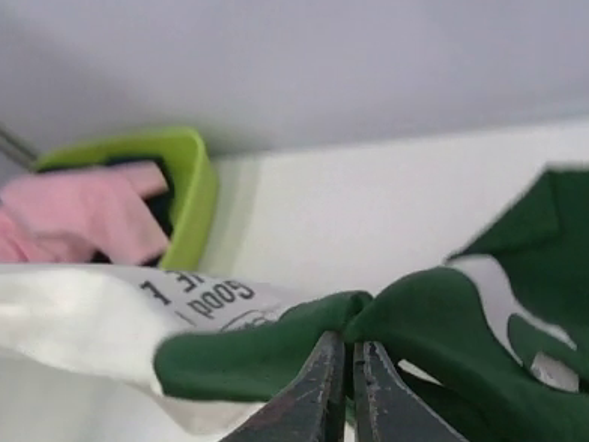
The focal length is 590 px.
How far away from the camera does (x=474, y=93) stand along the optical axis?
72.5 cm

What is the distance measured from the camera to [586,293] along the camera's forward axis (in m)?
0.557

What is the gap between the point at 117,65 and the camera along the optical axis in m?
0.835

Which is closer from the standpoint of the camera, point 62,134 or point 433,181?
point 433,181

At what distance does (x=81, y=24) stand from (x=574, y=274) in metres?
0.658

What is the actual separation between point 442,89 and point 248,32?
245 mm

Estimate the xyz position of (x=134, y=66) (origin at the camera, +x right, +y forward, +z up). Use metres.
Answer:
(-0.209, 0.826, 0.203)

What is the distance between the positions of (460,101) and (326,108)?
0.589 feet

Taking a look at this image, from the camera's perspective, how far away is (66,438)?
2.547 ft

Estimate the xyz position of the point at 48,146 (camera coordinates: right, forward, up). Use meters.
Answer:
(-0.409, 1.053, 0.123)

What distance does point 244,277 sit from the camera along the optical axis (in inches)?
30.85

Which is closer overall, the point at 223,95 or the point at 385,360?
the point at 385,360

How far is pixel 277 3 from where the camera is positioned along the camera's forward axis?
680 mm

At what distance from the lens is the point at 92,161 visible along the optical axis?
98.1 centimetres

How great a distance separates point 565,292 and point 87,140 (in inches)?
30.47

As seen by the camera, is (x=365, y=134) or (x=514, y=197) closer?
(x=514, y=197)

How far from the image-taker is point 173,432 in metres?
0.704
